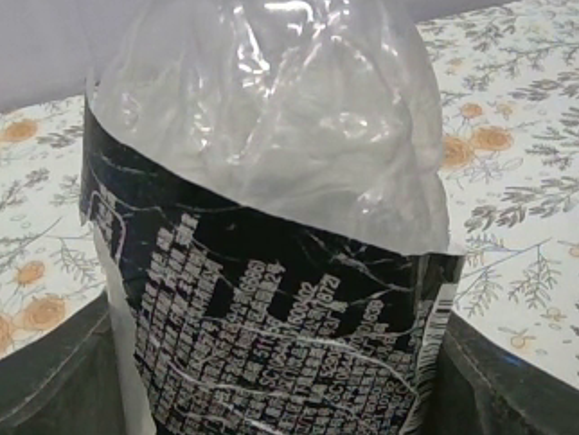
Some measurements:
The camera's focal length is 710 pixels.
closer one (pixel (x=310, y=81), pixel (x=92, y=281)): Pixel (x=310, y=81)
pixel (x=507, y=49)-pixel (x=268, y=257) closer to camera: Pixel (x=268, y=257)
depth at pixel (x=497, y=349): 10.7cm
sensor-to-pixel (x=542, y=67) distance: 62.3cm
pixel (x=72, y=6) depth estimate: 58.3cm
